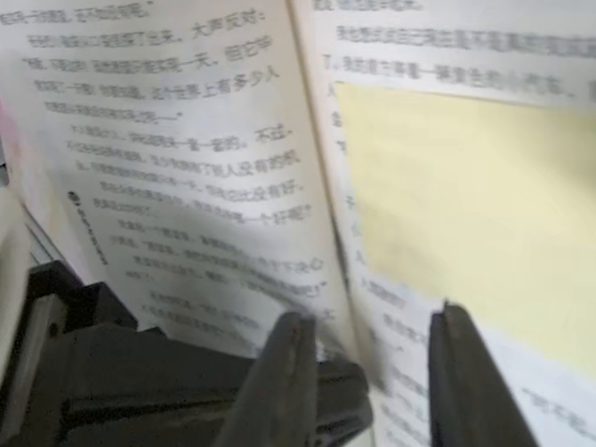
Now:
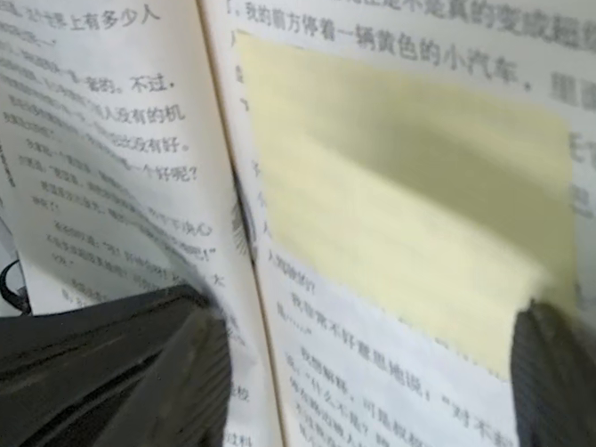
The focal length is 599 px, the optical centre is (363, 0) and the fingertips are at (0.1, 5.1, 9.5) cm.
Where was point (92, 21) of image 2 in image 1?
[224, 86]
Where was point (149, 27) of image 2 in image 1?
[272, 84]
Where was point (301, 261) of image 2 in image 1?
[392, 281]
